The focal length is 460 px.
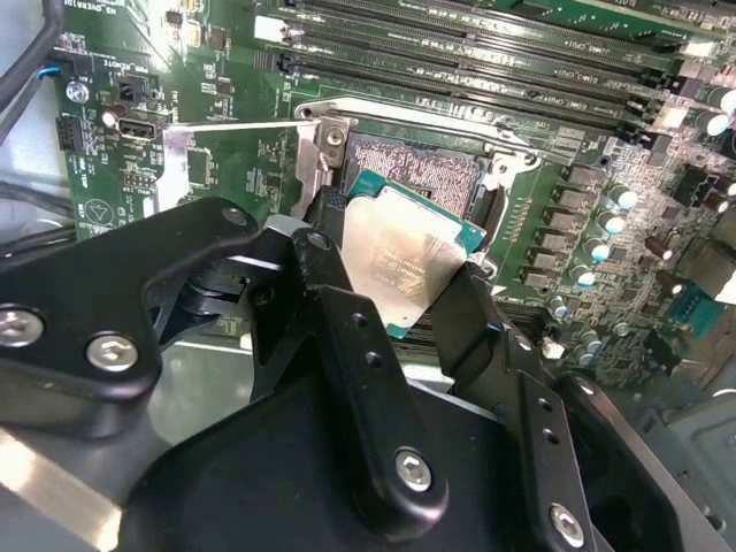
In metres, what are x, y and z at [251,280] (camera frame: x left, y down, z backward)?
(0.026, 0.001, -0.104)

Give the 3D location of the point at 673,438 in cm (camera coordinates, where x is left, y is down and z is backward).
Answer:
(-14.1, 7.5, -20.6)

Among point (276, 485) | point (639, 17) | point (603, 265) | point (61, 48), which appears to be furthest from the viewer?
point (603, 265)

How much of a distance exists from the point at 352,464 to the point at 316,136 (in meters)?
0.141

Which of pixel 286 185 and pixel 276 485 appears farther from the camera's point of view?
pixel 286 185

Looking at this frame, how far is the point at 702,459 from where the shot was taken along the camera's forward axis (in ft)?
0.631

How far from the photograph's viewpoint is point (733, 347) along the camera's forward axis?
21.0 cm

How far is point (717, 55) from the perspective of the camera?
171 mm

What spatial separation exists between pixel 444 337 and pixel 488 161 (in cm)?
8.4

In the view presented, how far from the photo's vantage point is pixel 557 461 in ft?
0.257

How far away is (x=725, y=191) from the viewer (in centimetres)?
18.8

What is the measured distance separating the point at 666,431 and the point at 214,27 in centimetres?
25.8

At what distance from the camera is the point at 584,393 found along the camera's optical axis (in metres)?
0.107

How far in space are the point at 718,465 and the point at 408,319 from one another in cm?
14.8

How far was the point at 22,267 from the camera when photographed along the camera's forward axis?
6.5cm

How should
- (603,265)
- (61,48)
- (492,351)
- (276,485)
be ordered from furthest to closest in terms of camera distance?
(603,265), (61,48), (492,351), (276,485)

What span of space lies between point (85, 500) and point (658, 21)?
0.181 metres

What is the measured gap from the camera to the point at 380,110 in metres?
0.178

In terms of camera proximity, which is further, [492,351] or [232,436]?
[492,351]

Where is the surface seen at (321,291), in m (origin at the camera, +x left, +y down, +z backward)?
(0.009, 0.003, -0.090)

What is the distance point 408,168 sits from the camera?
0.617 ft

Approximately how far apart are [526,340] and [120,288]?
9.6cm

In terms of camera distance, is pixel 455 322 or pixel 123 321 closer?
pixel 123 321
